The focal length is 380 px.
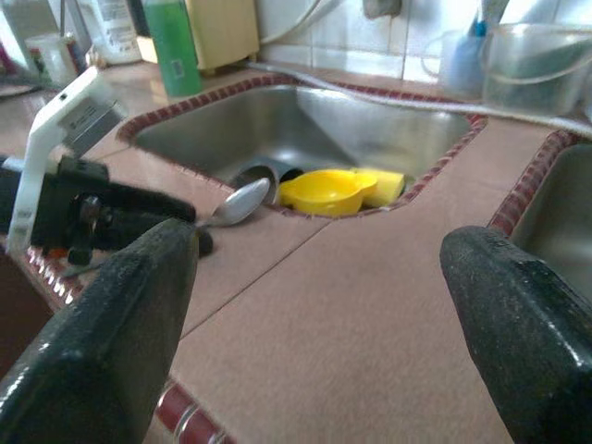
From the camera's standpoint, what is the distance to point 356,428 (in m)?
0.160

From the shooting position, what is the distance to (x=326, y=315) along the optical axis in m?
0.213

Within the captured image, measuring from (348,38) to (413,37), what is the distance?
0.122m

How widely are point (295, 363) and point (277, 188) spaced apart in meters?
0.306

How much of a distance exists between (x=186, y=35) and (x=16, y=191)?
1.488 ft

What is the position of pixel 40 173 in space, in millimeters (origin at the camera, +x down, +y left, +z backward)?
(-22, 138, -198)

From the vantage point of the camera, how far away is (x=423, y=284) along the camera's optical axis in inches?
8.95

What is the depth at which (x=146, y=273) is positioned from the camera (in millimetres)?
70

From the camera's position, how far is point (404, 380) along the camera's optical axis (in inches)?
6.95

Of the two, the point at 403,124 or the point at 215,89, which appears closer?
the point at 403,124

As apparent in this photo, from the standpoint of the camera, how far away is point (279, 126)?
69.3 centimetres

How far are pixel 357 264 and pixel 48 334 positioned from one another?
0.682 feet

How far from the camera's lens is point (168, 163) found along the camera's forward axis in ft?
1.320

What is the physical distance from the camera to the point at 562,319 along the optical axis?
5.9 cm

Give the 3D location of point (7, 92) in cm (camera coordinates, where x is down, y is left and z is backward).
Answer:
(-23.8, 56.1, -71.7)

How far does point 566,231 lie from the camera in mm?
451

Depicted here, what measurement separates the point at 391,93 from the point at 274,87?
0.220 m

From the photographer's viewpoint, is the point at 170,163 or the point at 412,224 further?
the point at 170,163

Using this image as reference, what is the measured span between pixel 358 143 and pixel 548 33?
0.963 ft

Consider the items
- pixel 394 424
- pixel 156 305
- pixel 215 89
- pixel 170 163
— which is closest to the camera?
pixel 156 305

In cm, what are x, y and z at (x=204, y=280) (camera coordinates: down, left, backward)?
(4.4, 6.1, -24.6)

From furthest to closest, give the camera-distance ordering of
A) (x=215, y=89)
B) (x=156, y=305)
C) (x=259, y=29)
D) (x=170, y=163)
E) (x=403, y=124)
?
(x=259, y=29) → (x=215, y=89) → (x=403, y=124) → (x=170, y=163) → (x=156, y=305)
